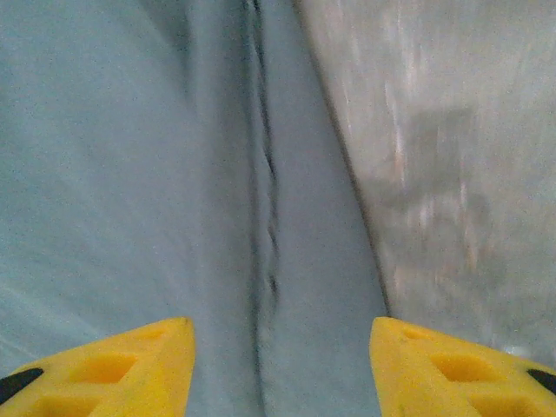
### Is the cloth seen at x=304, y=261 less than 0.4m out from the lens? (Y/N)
Y

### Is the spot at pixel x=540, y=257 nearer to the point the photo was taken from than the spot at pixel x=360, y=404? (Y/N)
Y

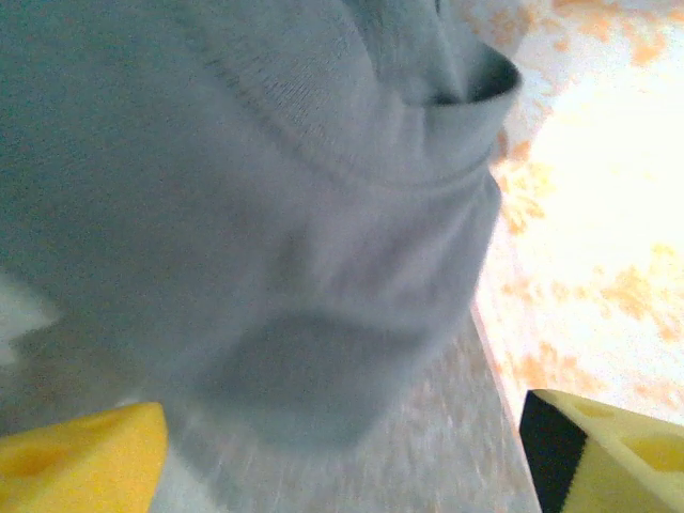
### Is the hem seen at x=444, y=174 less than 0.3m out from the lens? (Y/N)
Y

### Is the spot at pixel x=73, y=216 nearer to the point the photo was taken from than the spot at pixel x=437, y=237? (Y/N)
Y

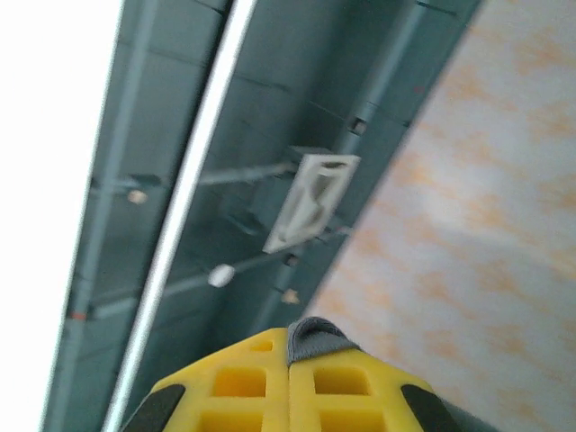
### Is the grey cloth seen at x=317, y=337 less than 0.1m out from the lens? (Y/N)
Y

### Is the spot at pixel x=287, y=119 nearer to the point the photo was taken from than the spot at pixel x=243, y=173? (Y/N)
N

